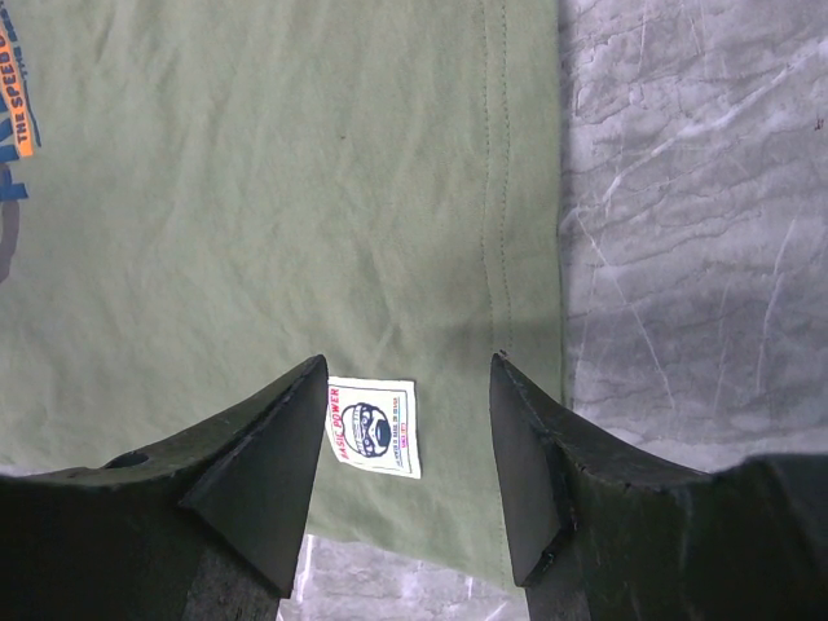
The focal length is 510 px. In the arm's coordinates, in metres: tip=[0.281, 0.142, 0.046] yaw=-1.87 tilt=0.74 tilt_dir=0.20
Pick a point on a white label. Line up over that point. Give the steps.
White label: pixel (371, 413)
Where the gripper would land: (451, 337)
Error right in the image ≈ -0.031 m
Error up in the image ≈ -0.034 m
Image right, in the arm's axes = (cos(yaw), sin(yaw)) = (cos(-1.87), sin(-1.87)) = (-0.295, -0.956)
Image up, in the arm's axes = (-sin(yaw), cos(yaw)) = (0.956, -0.295)
Move = error right × image right + error up × image up = -0.031 × (-0.295, -0.956) + (-0.034) × (0.956, -0.295) = (-0.023, 0.040) m
Goal = tip + move = (0.281, 0.142) + (-0.023, 0.040) = (0.258, 0.182) m
Distance to move = √((-0.023)² + 0.040²) = 0.046 m
Lined up before the move (within 0.02 m)? 0.046 ≥ 0.02, so no
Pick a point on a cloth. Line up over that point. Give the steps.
Cloth: pixel (272, 184)
Where the gripper would land: (451, 337)
Error right in the image ≈ -0.073 m
Error up in the image ≈ 0.054 m
Image right, in the arm's axes = (cos(yaw), sin(yaw)) = (cos(-1.87), sin(-1.87)) = (-0.295, -0.956)
Image up, in the arm's axes = (-sin(yaw), cos(yaw)) = (0.956, -0.295)
Move = error right × image right + error up × image up = -0.073 × (-0.295, -0.956) + 0.054 × (0.956, -0.295) = (0.073, 0.054) m
Goal = tip + move = (0.281, 0.142) + (0.073, 0.054) = (0.354, 0.196) m
Distance to move = √(0.073² + 0.054²) = 0.091 m
Lined up before the move (within 0.02 m)? 0.091 ≥ 0.02, so no
